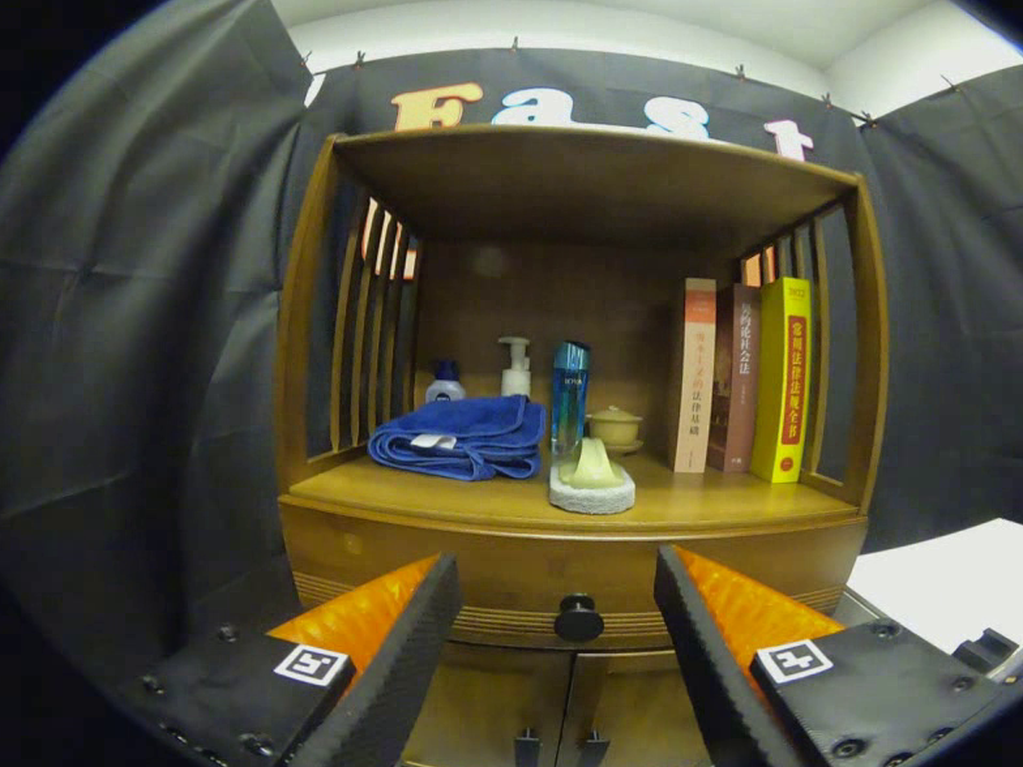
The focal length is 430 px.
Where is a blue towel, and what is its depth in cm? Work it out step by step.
Position in the image: (462, 436)
Opposite edges: (368, 441), (541, 438)
Span in the image = √((541 - 368)² + (441 - 438)²) = 173 px
Physical span ≈ 19.7 cm
Depth = focal length · physical span / span in the image = 430 · 19.7 / 173 = 49.0 cm
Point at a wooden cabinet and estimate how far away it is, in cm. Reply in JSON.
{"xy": [574, 557], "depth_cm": 31.4}
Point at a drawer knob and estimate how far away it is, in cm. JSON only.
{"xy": [580, 620], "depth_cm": 28.1}
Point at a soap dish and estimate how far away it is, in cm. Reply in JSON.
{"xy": [591, 485], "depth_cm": 35.2}
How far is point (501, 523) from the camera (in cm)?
32.7
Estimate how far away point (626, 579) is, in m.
0.31
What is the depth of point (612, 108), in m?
1.01
